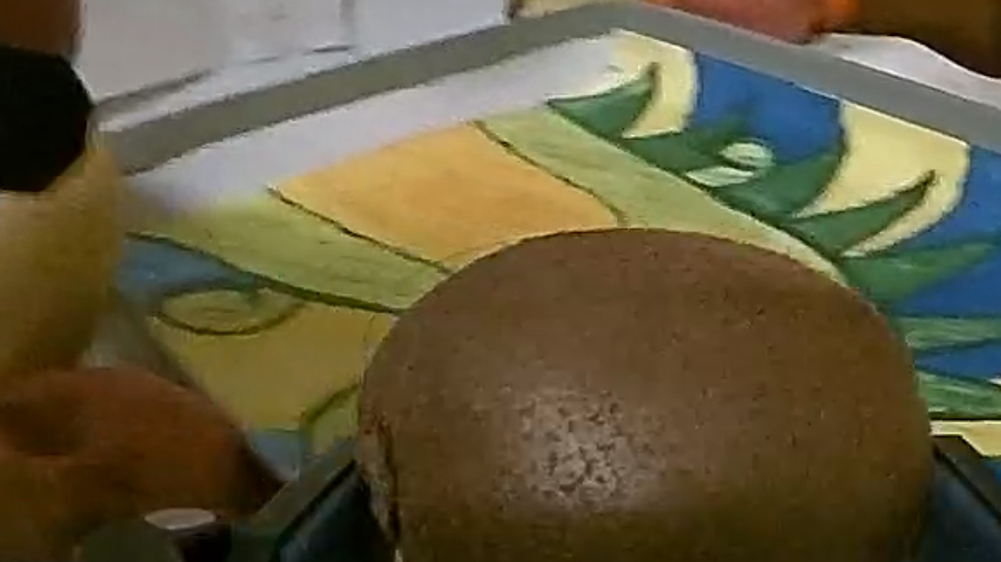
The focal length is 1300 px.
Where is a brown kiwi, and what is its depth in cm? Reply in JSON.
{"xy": [633, 453], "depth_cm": 11.2}
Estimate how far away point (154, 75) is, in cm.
44.6
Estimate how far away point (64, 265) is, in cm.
26.8
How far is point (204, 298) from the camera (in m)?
0.361
